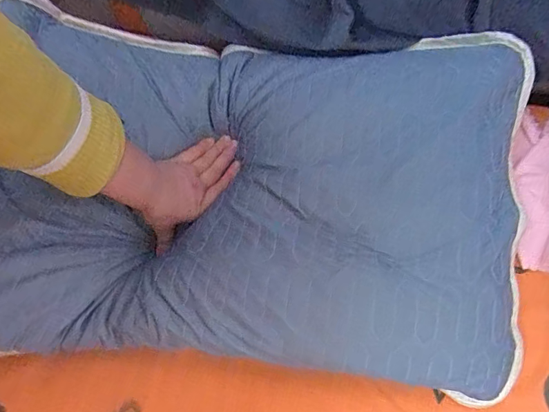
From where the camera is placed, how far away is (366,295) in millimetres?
406

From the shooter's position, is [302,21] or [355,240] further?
[302,21]

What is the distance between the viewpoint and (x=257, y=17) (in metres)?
0.529

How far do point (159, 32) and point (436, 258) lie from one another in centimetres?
45.0

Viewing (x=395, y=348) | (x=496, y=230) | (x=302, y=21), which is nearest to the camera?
(x=395, y=348)

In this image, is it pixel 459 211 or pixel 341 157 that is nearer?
pixel 459 211

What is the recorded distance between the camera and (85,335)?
45.5 cm

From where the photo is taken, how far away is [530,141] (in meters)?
0.574

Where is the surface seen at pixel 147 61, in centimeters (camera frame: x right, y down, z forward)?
(-15.7, -17.6, 56.5)

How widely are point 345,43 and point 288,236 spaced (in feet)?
0.845

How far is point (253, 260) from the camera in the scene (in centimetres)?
44.3

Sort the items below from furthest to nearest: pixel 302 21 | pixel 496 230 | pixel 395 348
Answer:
pixel 302 21
pixel 496 230
pixel 395 348

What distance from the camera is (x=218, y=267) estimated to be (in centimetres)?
44.8

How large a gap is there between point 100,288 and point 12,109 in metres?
0.217

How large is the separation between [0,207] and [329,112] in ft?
1.213

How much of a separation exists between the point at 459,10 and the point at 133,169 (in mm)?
410

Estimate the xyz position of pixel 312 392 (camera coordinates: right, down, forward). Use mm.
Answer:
(42, 206, 436)

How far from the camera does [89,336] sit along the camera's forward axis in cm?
45.5

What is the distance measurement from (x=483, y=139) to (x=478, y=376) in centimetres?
25.9

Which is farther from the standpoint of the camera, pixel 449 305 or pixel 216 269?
pixel 216 269

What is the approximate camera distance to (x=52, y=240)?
463 millimetres

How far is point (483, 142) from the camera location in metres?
0.473

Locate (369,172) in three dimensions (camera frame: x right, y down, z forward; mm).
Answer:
(105, -34, 467)
